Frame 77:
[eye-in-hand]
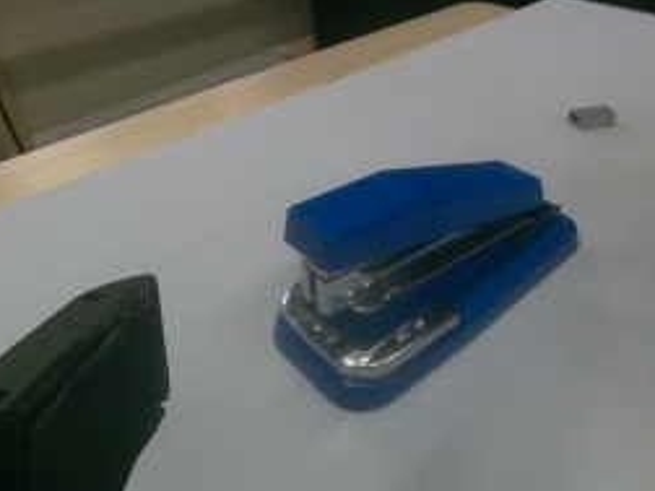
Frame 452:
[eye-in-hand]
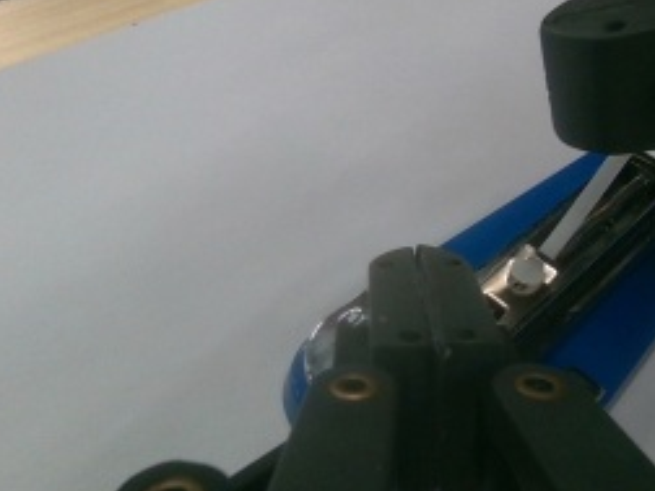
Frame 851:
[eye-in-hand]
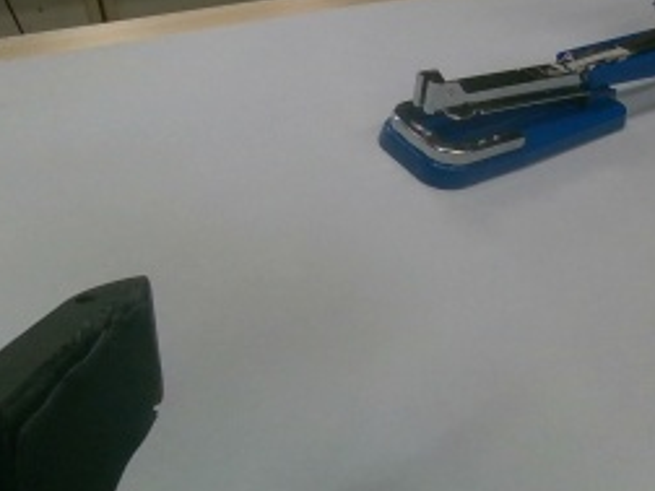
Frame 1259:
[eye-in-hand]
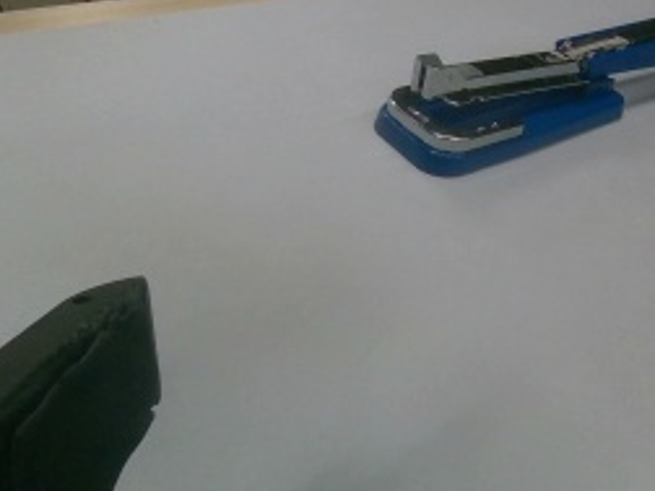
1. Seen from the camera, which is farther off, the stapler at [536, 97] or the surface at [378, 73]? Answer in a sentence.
In this photo, of the stapler at [536, 97] and the surface at [378, 73], the more distant one is the surface at [378, 73].
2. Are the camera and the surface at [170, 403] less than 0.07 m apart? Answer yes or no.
no
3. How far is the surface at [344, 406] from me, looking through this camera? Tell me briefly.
The surface at [344, 406] is at a depth of 0.159 m.
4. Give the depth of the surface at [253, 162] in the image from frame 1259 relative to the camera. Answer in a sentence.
The estimated depth of the surface at [253, 162] in the image from frame 1259 from the camera is 0.247 m.
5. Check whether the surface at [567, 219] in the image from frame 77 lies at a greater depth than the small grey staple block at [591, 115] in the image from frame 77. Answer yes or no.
no
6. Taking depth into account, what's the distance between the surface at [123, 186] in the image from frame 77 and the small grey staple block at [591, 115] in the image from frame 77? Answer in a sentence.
The estimated distance from the small grey staple block at [591, 115] in the image from frame 77 to the surface at [123, 186] in the image from frame 77 is 0.267 m.
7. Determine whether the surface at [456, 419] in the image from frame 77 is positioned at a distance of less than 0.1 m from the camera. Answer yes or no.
no
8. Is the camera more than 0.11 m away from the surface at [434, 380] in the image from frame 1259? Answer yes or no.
yes
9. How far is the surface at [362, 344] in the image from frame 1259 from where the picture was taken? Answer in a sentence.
From where the picture was taken, the surface at [362, 344] in the image from frame 1259 is about 0.176 m away.
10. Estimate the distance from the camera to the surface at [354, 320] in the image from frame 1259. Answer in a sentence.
Measured from the camera, the surface at [354, 320] in the image from frame 1259 is 0.183 m away.
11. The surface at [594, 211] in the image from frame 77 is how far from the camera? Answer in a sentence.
The distance from the camera to the surface at [594, 211] in the image from frame 77 comes out to 0.261 m.
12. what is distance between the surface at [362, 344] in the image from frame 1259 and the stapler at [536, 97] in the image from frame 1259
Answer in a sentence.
The Euclidean distance from the surface at [362, 344] in the image from frame 1259 to the stapler at [536, 97] in the image from frame 1259 measures 0.167 m.
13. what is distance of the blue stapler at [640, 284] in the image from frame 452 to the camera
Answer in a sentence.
The depth of the blue stapler at [640, 284] in the image from frame 452 is 0.137 m.
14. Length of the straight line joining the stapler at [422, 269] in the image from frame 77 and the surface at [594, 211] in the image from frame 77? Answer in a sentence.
The Euclidean distance from the stapler at [422, 269] in the image from frame 77 to the surface at [594, 211] in the image from frame 77 measures 0.114 m.
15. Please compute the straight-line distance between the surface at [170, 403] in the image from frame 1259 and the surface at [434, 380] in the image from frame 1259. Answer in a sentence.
The actual distance between the surface at [170, 403] in the image from frame 1259 and the surface at [434, 380] in the image from frame 1259 is close to 0.076 m.
